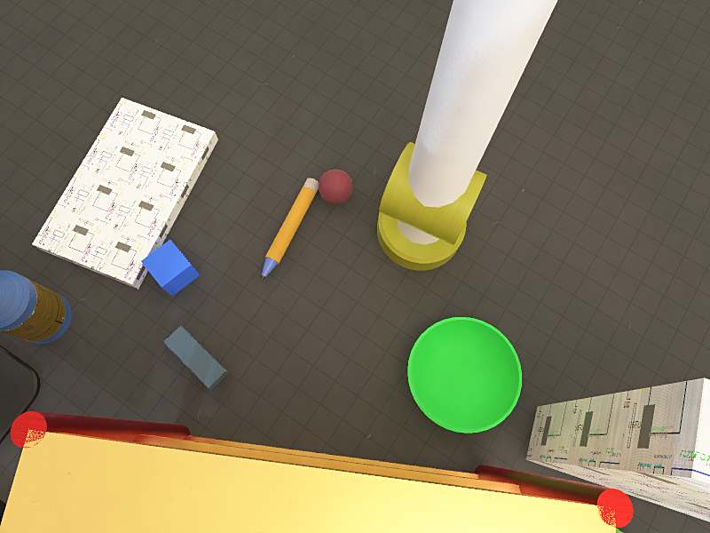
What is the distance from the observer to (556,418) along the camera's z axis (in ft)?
1.74

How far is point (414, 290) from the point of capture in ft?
2.07

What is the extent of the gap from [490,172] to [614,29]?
0.945 ft

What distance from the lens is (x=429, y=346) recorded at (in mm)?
600

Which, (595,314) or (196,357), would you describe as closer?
(196,357)

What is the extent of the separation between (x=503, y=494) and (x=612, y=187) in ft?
1.64

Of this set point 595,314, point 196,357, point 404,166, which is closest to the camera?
point 404,166

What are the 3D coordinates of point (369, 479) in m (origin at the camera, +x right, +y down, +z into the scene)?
(0.008, 0.115, 0.296)

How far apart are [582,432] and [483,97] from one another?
289 mm

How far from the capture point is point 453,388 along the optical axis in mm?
595

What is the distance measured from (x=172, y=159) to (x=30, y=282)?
0.21 meters

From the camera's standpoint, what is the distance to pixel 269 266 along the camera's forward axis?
0.62 metres

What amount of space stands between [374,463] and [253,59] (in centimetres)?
52.6

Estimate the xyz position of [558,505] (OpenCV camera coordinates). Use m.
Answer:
(0.110, 0.128, 0.294)

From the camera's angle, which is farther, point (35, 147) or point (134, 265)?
point (35, 147)

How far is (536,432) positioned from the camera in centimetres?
57.1

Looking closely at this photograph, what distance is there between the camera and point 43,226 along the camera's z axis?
625mm

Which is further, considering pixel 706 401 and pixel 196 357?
pixel 196 357

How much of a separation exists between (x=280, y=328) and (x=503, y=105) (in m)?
0.35

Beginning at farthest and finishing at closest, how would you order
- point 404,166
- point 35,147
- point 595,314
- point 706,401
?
1. point 35,147
2. point 595,314
3. point 404,166
4. point 706,401

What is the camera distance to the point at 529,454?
57.1 cm

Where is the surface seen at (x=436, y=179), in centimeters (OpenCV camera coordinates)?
(7.1, -7.5, 47.6)

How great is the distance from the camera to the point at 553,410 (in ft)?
1.78
